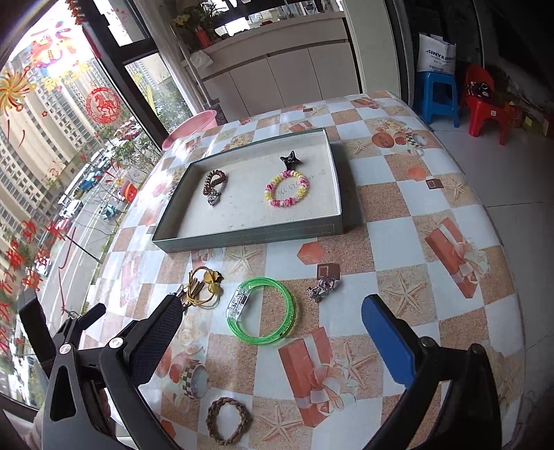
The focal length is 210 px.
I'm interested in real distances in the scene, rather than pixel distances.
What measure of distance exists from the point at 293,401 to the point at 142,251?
36.2cm

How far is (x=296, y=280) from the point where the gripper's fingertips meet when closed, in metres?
0.11

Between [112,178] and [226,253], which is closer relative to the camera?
[226,253]

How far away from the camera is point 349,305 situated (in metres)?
0.20

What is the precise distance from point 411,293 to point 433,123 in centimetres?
172.3

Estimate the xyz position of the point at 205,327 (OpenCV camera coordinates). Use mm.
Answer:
(-80, 112, 236)

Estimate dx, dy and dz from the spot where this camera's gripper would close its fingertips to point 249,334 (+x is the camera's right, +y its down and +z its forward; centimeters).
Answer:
(-2.6, 7.1, 8.6)

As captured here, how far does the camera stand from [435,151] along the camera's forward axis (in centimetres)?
26.1

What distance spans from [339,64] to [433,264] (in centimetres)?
149.3

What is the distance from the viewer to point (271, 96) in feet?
4.36

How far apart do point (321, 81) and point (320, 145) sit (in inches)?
49.43

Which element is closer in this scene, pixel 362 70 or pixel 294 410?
pixel 294 410

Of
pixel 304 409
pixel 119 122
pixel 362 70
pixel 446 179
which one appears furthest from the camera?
pixel 362 70

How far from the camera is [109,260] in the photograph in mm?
378

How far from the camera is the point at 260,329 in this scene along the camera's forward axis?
0.22 metres

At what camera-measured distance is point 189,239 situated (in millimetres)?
285

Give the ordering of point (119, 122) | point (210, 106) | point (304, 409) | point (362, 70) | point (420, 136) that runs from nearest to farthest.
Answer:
1. point (304, 409)
2. point (420, 136)
3. point (119, 122)
4. point (362, 70)
5. point (210, 106)

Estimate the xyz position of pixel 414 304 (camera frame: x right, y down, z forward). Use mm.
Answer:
(145, 69, 172)

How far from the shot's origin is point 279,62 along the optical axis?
1083 millimetres

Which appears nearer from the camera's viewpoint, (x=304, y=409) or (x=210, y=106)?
(x=304, y=409)

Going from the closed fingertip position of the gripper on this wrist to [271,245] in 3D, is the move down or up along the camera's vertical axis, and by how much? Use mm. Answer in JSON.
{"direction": "up", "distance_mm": 25}

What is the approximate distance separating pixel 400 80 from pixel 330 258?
149.2 centimetres

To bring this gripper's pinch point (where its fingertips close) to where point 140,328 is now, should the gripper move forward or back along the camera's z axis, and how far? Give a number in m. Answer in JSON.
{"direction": "back", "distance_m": 0.055}

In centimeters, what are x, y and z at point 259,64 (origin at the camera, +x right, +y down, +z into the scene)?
(-8.1, -117.5, 110.8)

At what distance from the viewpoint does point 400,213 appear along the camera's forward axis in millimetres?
234

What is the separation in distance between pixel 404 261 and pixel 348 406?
6.35 inches

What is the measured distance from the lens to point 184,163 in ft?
1.68
